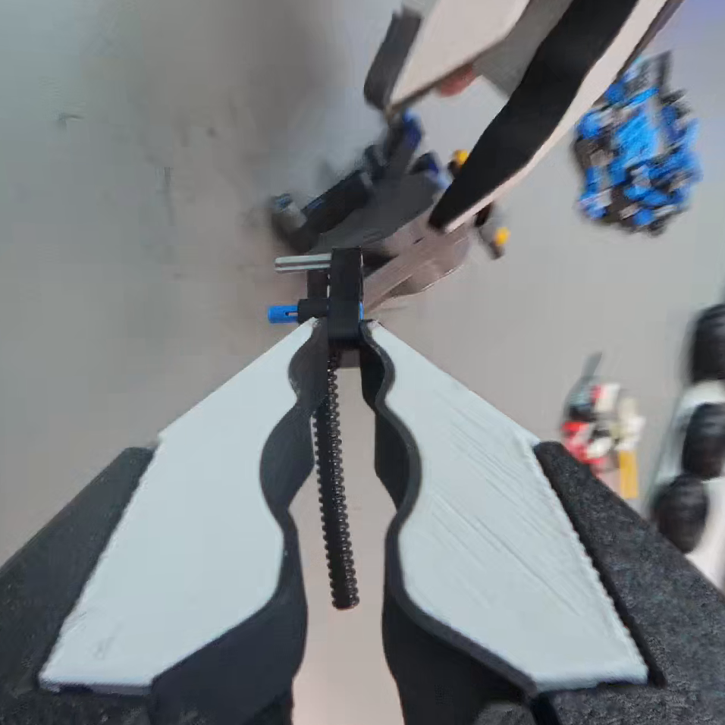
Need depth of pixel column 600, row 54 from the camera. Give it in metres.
0.16 meters
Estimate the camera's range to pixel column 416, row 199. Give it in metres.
0.19 meters
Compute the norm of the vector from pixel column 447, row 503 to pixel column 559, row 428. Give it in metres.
0.27 meters
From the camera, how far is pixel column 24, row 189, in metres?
0.16 meters
